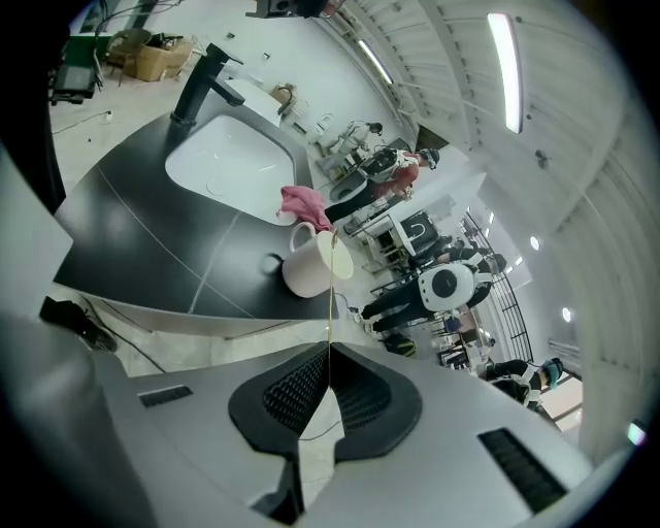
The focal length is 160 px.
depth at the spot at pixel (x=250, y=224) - 24 centimeters.
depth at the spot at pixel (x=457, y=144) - 201 centimeters.
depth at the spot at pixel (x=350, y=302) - 181 centimeters.
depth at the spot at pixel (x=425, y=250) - 254 centimeters.
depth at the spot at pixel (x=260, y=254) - 23 centimeters.
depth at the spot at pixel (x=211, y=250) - 18 centimeters.
